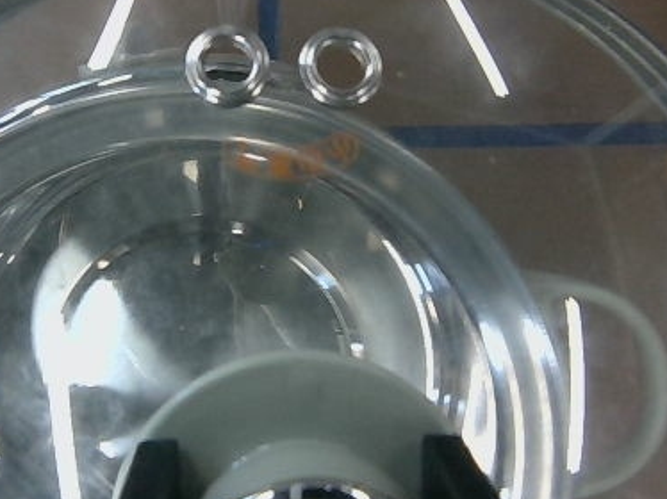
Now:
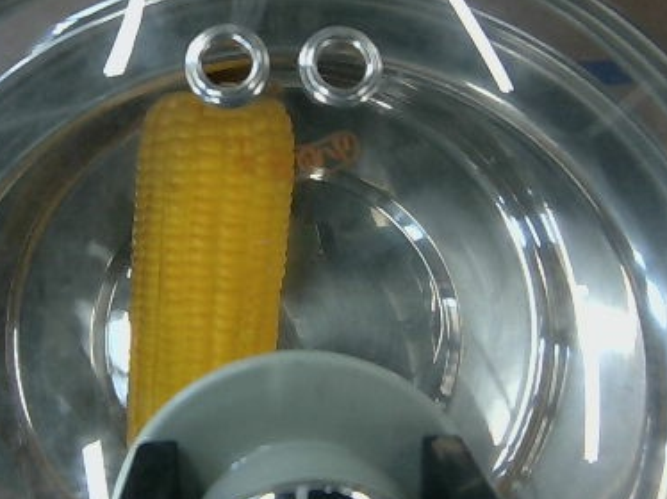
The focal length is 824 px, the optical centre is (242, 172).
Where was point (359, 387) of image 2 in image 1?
moved
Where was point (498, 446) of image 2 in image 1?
hidden
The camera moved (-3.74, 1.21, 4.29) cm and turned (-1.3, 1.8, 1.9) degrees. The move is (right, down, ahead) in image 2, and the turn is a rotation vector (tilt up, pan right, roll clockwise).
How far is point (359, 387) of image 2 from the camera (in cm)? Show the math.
Match in image 1: it moved, so can't triangulate
Depth ≈ 15.8 cm
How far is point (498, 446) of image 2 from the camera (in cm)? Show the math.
Match in image 1: hidden, so can't triangulate
Depth ≈ 27.3 cm
